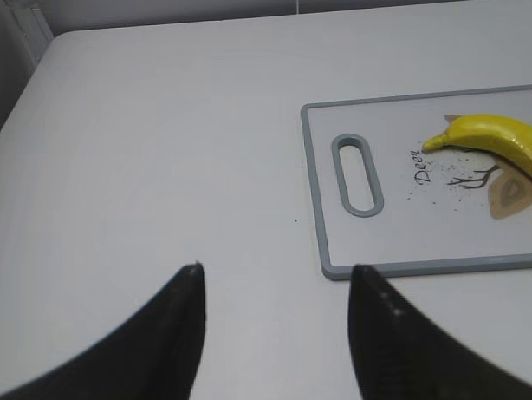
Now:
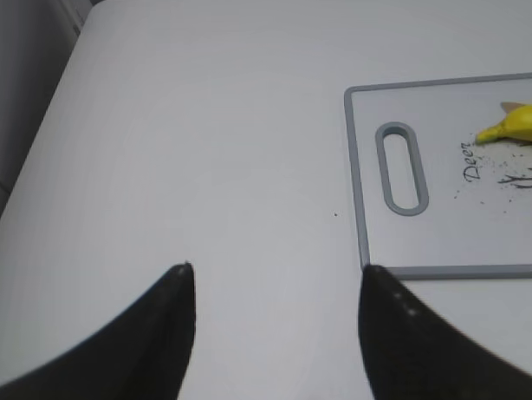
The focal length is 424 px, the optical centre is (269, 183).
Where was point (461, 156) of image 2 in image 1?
[411, 162]
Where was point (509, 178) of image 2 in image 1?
[457, 180]
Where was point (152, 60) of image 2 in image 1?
[112, 84]
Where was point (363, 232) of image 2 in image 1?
[322, 234]
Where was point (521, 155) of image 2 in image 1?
[466, 160]
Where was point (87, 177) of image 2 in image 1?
[38, 193]
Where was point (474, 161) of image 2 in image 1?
[424, 166]
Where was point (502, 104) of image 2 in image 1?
[445, 116]
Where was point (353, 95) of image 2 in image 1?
[309, 111]
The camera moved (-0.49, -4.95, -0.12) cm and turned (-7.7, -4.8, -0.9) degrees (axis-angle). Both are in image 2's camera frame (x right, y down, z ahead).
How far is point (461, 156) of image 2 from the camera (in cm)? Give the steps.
In image 1: (411, 162)
Lens distortion: small
With the camera's turn undone = (411, 162) rotated by (7.7, 4.8, 0.9) degrees = (455, 105)
Parallax in y = 105 - 156 = -51 px
Pixels from centre = 105 - 183 = -78 px
Depth = (focal length * move down - pixels from centre * move ahead) / parallax = (424 * (-4.95) - (-78) * (-0.12)) / (-51) = (-2098.8 - 9.36) / (-51) = -2108.16 / (-51) = 41.3 cm
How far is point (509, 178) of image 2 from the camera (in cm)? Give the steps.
In image 1: (457, 180)
Lens distortion: small
With the camera's turn undone = (457, 180) rotated by (7.7, 4.8, 0.9) degrees = (504, 125)
Parallax in y = 125 - 178 = -53 px
Pixels from centre = 125 - 183 = -58 px
Depth = (focal length * move down - pixels from centre * move ahead) / parallax = (424 * (-4.95) - (-58) * (-0.12)) / (-53) = (-2098.8 - 6.96) / (-53) = -2105.76 / (-53) = 39.7 cm
